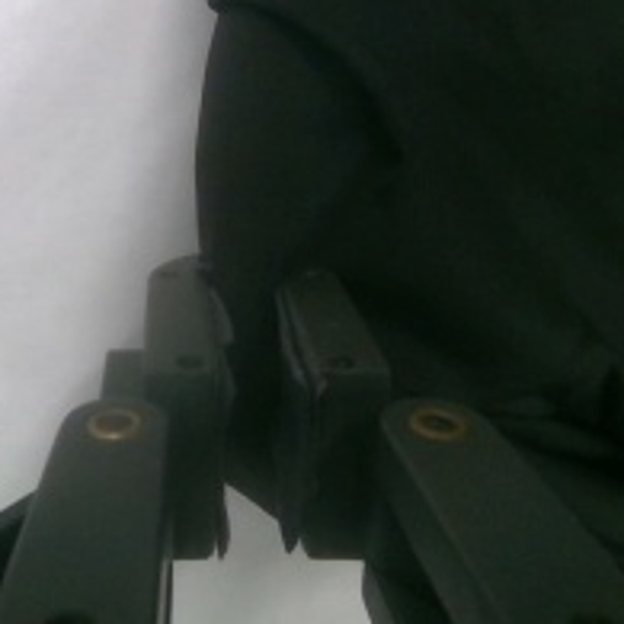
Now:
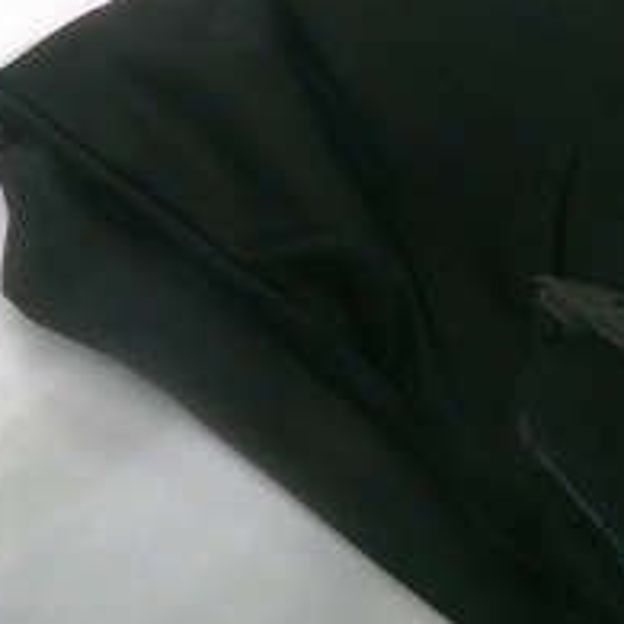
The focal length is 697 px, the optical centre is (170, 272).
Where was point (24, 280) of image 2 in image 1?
moved
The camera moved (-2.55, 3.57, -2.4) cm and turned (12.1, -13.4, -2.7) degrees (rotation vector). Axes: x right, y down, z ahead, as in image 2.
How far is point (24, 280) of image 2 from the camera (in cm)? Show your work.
Match in image 1: it moved, so can't triangulate
Depth ≈ 14.8 cm
